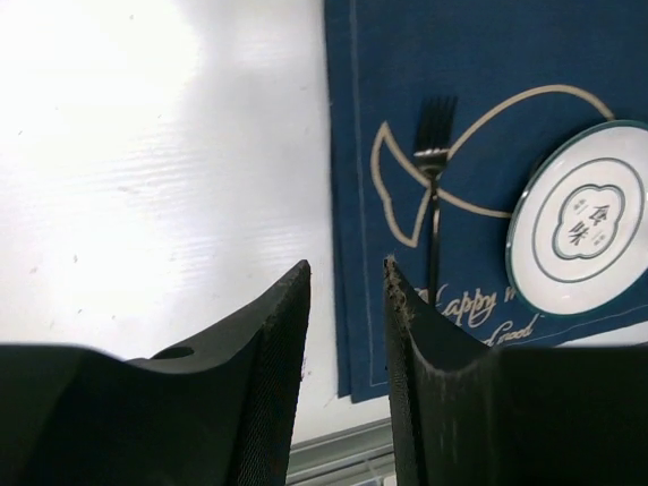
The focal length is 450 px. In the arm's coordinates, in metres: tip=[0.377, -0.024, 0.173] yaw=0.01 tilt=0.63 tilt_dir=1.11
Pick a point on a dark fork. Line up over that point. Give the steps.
Dark fork: at (438, 109)
Where the gripper would land: (279, 168)
Gap right in the image: about 0.111 m
Gap up in the image: about 0.036 m
Image right, in the arm's axes = (cos(yaw), sin(yaw)) = (cos(0.01), sin(0.01)) = (1.000, 0.010)
Image up, in the arm's axes = (-sin(yaw), cos(yaw)) = (-0.010, 1.000)
Move = gap right * image right + gap up * image up = 0.111 * (1.000, 0.010) + 0.036 * (-0.010, 1.000) = (0.111, 0.037) m
New position = tip + move = (0.377, -0.024) + (0.111, 0.037) = (0.488, 0.013) m
Length of the move = sqrt(0.111^2 + 0.037^2) = 0.117 m
Lined up to begin with (within 0.02 m)? 0.117 >= 0.02, so no
